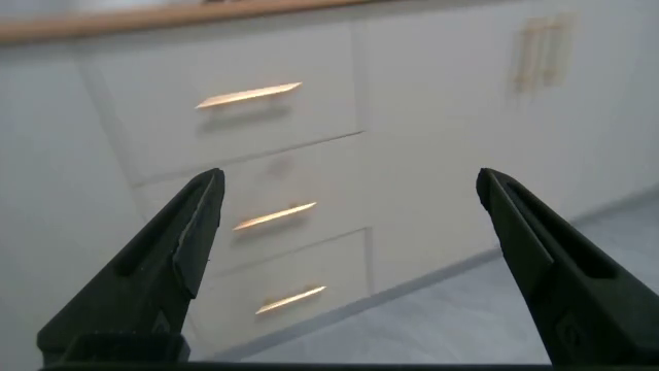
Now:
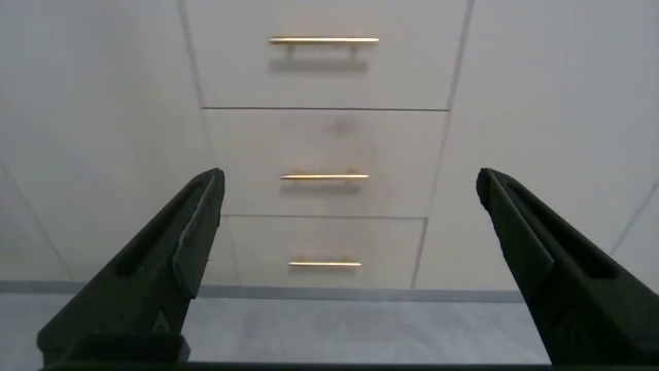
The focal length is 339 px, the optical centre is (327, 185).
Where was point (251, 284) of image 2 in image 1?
[222, 349]
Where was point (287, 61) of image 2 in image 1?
[215, 120]
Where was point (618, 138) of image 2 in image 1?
[480, 123]
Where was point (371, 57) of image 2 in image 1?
[291, 102]
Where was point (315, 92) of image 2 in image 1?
[247, 142]
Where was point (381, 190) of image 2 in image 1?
[324, 213]
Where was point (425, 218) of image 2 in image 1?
[366, 228]
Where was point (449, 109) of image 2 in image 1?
[362, 131]
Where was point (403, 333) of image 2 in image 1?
[375, 338]
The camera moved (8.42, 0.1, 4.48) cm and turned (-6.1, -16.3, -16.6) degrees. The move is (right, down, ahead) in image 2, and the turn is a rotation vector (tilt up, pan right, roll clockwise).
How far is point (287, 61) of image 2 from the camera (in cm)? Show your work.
Match in image 1: (215, 120)
Lens distortion: small
Without the rotation = (215, 120) rotated by (6.1, 16.3, 16.6) degrees = (340, 70)
Shift in x = 340 - 287 = 53 px
Pixels from centre = 340 - 327 = 13 px
Depth = (focal length * move right - pixels from centre * move ahead) / shift = (339 * 8.42 - 13 * 4.48) / 53 = (2854.38 - 58.24) / 53 = 2796.14 / 53 = 52.8 cm
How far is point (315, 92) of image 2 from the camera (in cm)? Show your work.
Match in image 1: (247, 142)
Lens distortion: small
Without the rotation = (247, 142) rotated by (6.1, 16.3, 16.6) degrees = (364, 99)
Shift in x = 364 - 315 = 49 px
Pixels from centre = 364 - 327 = 37 px
Depth = (focal length * move right - pixels from centre * move ahead) / shift = (339 * 8.42 - 37 * 4.48) / 49 = (2854.38 - 165.76) / 49 = 2688.62 / 49 = 54.9 cm
